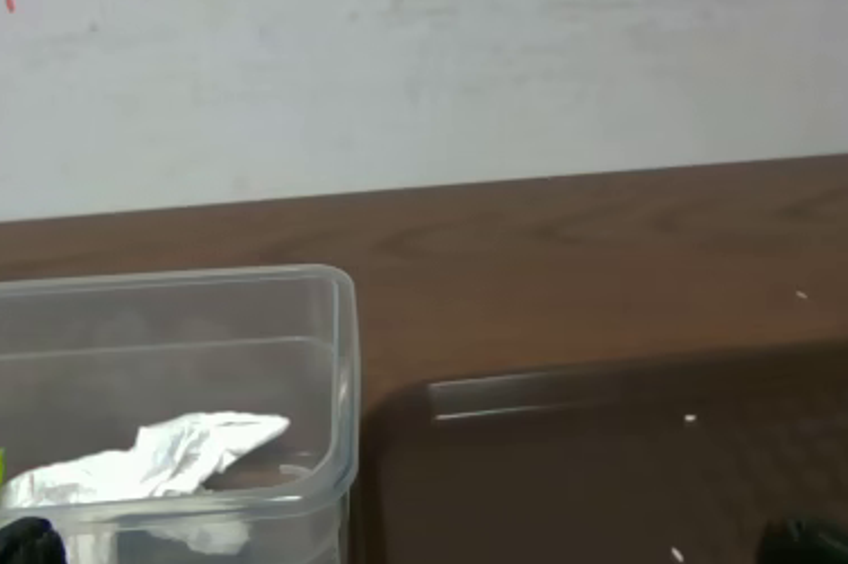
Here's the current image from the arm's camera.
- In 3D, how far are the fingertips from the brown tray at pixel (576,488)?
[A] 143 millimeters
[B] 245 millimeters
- [B]
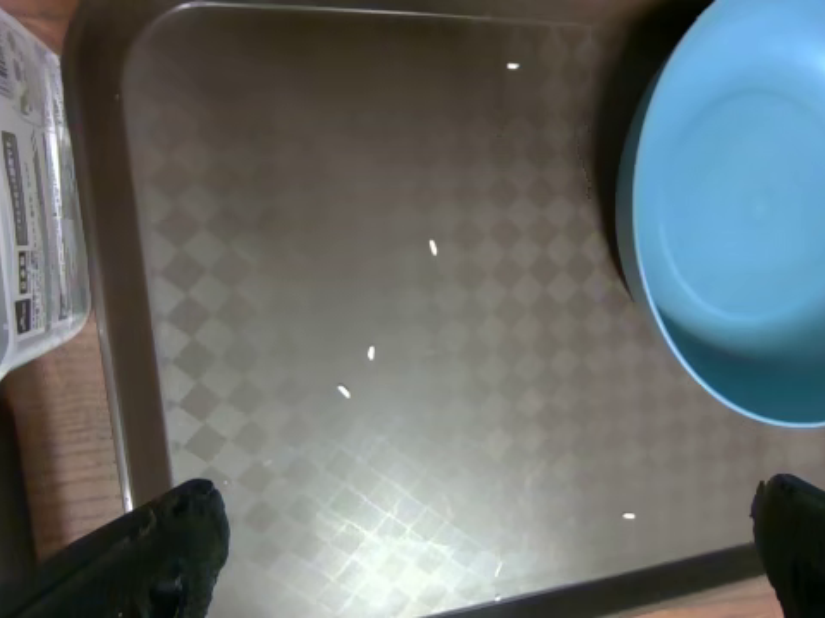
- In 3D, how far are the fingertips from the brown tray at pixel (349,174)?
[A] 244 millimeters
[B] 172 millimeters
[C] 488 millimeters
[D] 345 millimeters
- [B]
